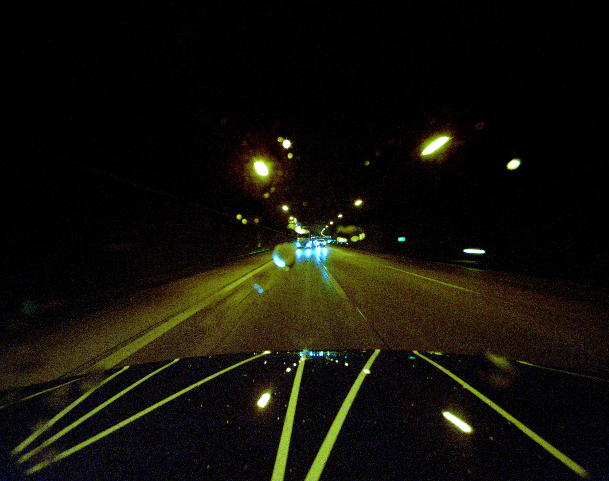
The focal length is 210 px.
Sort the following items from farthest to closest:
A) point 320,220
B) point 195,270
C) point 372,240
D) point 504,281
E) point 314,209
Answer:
1. point 320,220
2. point 372,240
3. point 314,209
4. point 195,270
5. point 504,281

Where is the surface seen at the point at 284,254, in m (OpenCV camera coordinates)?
(-2.45, 1.36, 24.48)

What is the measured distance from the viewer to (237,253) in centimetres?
1996

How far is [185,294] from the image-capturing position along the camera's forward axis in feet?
23.0

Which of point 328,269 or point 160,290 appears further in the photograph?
point 328,269

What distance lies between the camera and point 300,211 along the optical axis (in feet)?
96.5

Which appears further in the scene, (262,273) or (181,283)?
(262,273)

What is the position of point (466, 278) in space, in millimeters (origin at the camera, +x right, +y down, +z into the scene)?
(6744, 1483, 8973)

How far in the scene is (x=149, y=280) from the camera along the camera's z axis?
8638 millimetres

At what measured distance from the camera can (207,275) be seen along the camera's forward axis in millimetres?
10971

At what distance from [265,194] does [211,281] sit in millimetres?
7263

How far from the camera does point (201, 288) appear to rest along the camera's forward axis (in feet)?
25.5

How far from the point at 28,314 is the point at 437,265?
17049 millimetres

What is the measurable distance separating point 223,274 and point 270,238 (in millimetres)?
27174

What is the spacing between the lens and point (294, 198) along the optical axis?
1676 cm

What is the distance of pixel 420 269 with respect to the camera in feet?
37.9

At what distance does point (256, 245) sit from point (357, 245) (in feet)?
72.0

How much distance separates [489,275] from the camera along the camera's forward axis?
9.52 meters

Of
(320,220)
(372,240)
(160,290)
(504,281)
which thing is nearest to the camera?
(160,290)

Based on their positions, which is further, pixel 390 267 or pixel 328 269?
pixel 390 267

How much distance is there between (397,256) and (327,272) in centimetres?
1195

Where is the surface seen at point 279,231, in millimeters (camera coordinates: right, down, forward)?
(-5789, -2408, 46198)

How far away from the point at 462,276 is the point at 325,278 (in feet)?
20.1
